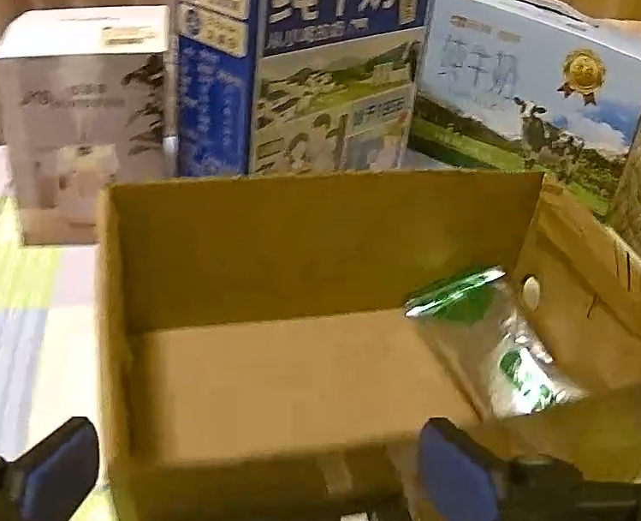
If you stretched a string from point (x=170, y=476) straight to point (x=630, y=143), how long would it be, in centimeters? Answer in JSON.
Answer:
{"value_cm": 56.8}
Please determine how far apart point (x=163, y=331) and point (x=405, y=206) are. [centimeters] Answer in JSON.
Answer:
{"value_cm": 19.8}
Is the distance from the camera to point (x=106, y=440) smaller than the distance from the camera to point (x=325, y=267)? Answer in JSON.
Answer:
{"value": true}
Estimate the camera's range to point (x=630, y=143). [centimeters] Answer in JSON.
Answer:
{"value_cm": 60.3}
